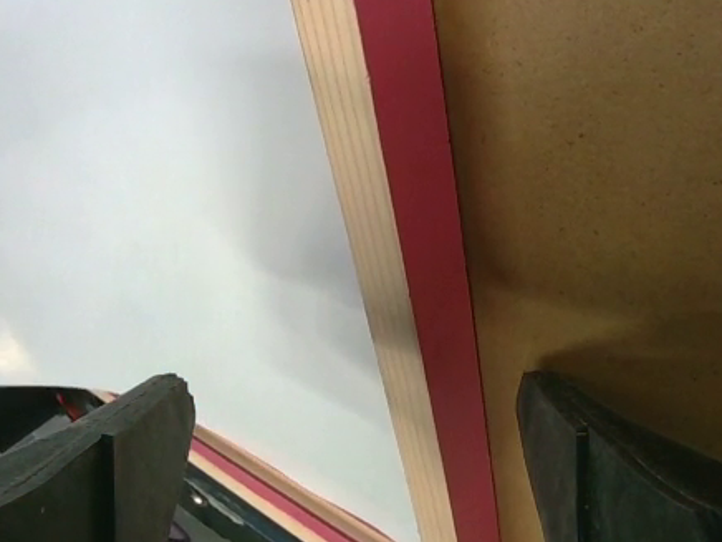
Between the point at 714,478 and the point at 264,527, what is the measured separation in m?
0.336

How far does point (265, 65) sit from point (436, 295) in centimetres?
6.2

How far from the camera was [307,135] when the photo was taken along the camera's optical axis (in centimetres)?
14.6

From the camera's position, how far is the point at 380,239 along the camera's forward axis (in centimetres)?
13.1

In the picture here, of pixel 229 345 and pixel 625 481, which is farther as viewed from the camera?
pixel 229 345

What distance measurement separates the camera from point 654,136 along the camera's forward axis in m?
0.102

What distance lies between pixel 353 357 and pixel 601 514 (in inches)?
3.76

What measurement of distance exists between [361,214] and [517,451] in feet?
0.265

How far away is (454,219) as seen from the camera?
137mm

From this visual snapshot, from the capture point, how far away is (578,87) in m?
0.106

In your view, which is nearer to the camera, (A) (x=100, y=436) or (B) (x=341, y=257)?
(A) (x=100, y=436)

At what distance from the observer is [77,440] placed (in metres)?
0.101

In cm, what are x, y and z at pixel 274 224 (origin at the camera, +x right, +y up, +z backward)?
(-2.3, 1.2, -17.1)

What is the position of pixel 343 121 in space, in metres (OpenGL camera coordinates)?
(-0.003, 0.028, -0.122)

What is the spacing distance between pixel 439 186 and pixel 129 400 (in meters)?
0.073

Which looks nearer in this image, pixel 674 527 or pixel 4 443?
pixel 674 527

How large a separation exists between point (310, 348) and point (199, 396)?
3.65 inches

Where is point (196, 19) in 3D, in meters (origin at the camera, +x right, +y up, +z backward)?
(-0.038, 0.057, -0.152)

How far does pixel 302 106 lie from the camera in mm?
142

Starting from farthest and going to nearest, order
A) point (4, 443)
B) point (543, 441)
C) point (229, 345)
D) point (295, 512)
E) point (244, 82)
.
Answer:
point (4, 443)
point (295, 512)
point (229, 345)
point (244, 82)
point (543, 441)

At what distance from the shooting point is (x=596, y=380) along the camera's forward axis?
0.137 m

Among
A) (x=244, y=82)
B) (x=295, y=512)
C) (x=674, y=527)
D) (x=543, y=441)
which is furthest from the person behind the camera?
(x=295, y=512)

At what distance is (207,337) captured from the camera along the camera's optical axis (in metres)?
0.232
